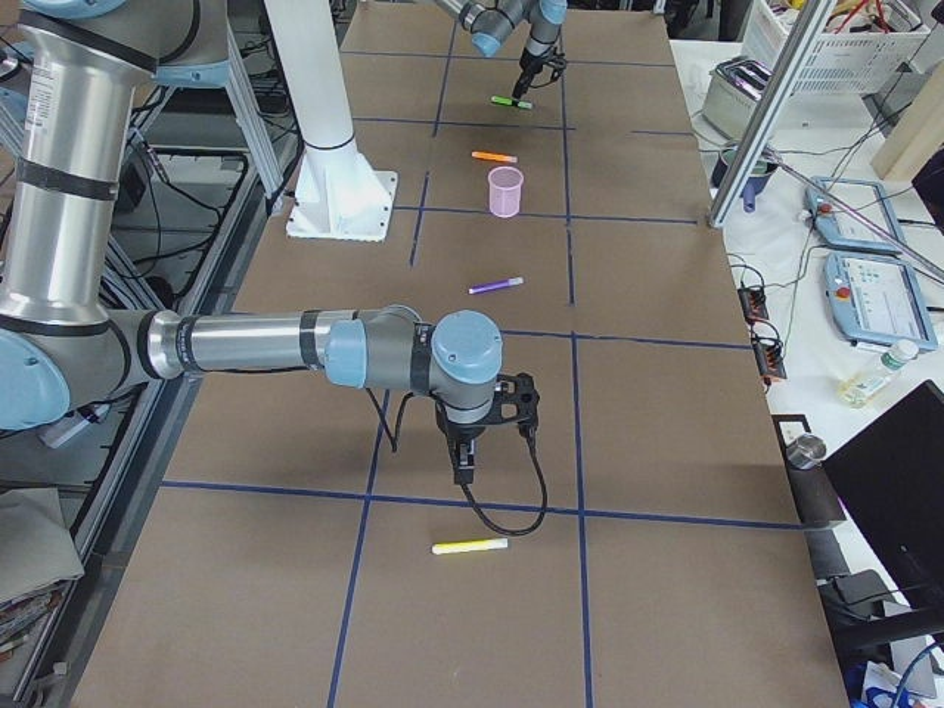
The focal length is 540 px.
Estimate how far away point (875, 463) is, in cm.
88.0
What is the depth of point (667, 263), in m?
1.377
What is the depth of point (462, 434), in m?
0.715
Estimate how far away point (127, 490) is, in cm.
187.5
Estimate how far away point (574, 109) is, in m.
1.771
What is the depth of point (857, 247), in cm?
151.9
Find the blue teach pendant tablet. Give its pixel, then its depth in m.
(851, 219), 1.482 m
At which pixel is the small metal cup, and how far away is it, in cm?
(806, 452), 108.8 cm
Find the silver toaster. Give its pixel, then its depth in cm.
(735, 86), 177.0 cm
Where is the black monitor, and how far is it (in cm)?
(888, 478), 85.7 cm
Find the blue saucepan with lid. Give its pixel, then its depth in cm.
(766, 162), 162.5 cm
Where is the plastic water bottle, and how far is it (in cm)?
(872, 375), 118.1 cm
